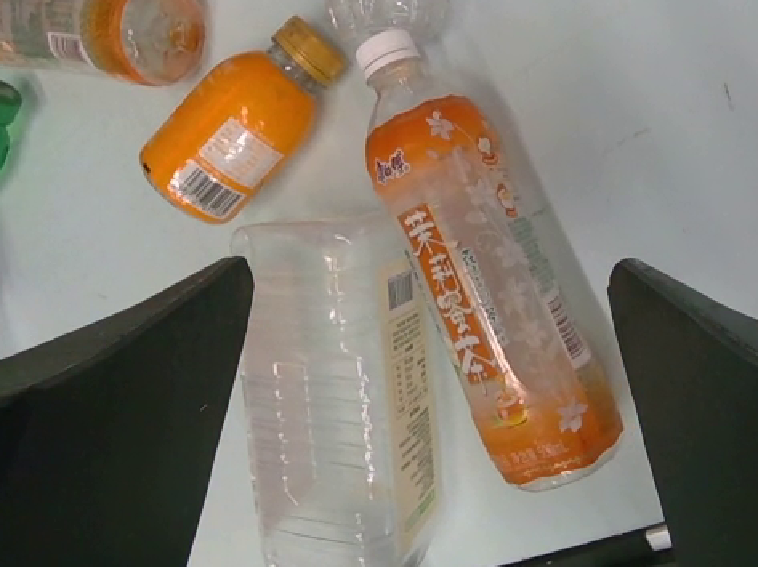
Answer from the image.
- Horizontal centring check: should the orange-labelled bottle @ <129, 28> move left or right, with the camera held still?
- Right.
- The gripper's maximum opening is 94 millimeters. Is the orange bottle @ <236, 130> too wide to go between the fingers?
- No.
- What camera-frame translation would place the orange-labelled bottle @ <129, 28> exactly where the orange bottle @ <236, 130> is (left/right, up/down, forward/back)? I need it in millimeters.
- Right by 69 millimeters, down by 60 millimeters and back by 27 millimeters.
